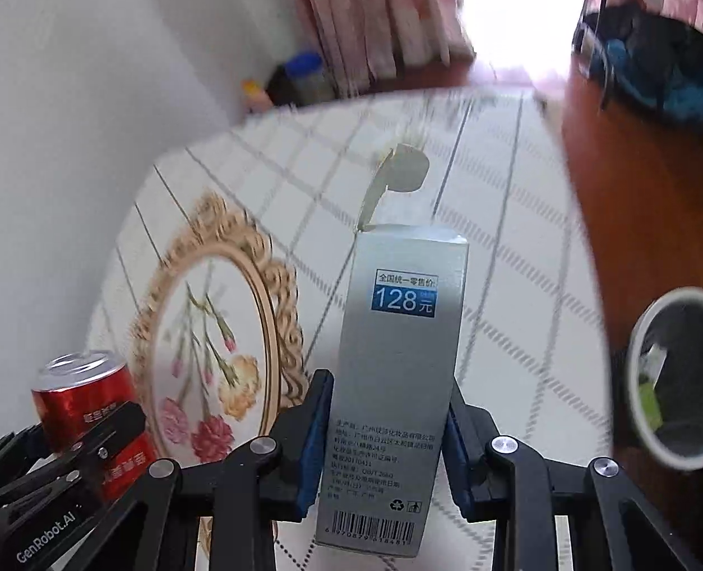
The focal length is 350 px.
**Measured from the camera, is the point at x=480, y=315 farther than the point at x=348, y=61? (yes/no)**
No.

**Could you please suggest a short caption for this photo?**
Gripper holding an upright carton

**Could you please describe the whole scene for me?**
A black gripper holds a tall, pale grey carton with an open top flap over a table with a white, line-patterned cover. The cover shows flowers inside an ornate oval frame, and a red can is at the left. Beyond the table are a reddish-brown floor, pinkish curtains and a round bin at the right.

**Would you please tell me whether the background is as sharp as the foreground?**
No, the background is blurrier than the objects in the foreground.

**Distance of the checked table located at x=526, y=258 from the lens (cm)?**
23.4cm.

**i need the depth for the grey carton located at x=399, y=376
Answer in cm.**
10.2cm.

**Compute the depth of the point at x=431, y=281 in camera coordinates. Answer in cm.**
10.7cm.

